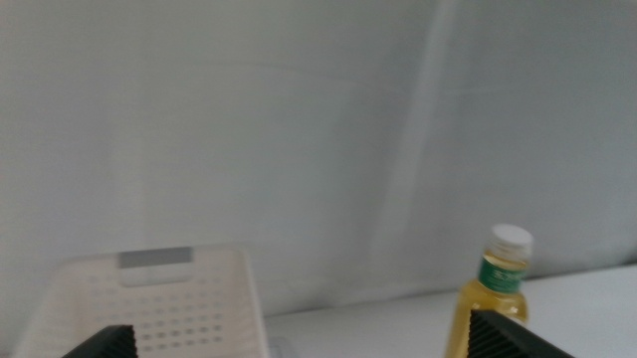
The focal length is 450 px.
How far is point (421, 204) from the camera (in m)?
0.59
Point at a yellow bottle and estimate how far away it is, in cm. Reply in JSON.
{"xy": [493, 299], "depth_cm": 39.3}
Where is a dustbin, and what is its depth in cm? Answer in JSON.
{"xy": [160, 299], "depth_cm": 49.2}
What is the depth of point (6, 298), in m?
0.49
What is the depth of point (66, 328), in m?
0.42
